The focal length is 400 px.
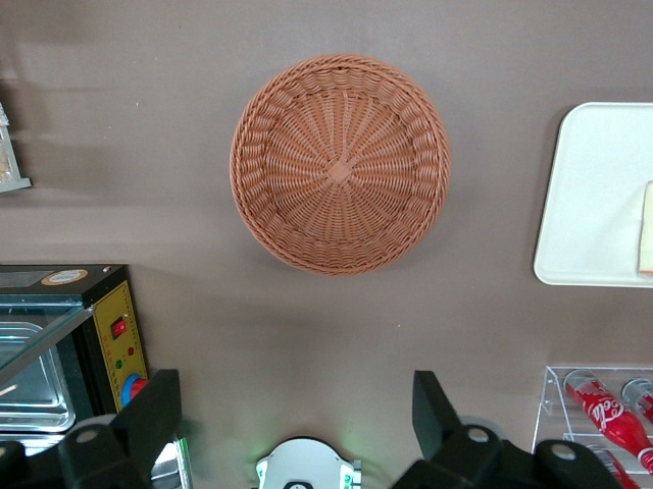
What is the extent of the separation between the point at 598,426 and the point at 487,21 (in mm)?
591

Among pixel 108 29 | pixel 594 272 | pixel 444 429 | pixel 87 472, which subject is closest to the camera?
pixel 87 472

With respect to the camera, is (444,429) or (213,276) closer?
(444,429)

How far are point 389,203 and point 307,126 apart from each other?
16.0 cm

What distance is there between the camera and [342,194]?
0.580 metres

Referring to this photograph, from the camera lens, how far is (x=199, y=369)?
2.318 ft

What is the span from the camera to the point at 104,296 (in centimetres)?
57.9

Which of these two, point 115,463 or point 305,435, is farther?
point 305,435

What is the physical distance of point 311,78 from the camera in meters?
0.511

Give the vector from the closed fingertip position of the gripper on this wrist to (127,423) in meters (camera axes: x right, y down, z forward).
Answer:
(-0.046, -0.003, -0.051)

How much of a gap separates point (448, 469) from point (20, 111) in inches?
28.73

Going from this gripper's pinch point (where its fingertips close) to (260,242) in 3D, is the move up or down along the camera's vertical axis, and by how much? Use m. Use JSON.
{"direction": "up", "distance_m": 0.062}

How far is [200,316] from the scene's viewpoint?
2.203ft

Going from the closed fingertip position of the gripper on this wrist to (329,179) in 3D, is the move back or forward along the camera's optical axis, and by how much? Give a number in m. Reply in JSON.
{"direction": "forward", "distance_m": 0.411}

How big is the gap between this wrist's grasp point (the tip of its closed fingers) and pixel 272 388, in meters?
0.589

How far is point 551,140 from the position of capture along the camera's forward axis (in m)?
0.550

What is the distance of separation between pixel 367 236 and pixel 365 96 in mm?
199

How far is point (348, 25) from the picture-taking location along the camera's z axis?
51.8cm

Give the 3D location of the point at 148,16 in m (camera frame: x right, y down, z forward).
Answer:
(-0.243, -0.313, 0.528)

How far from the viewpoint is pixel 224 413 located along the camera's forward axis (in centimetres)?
73.5

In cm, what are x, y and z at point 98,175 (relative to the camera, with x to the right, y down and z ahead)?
(-35.3, -11.4, 60.2)

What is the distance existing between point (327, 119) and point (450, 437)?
503mm

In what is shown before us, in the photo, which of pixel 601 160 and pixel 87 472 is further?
pixel 601 160

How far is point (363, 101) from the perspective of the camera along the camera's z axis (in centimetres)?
53.9

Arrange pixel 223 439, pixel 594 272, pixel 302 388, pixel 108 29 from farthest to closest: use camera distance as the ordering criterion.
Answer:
pixel 223 439
pixel 302 388
pixel 594 272
pixel 108 29

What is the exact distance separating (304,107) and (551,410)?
0.654m

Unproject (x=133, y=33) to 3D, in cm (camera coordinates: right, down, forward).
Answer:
(-26.7, -29.6, 53.5)
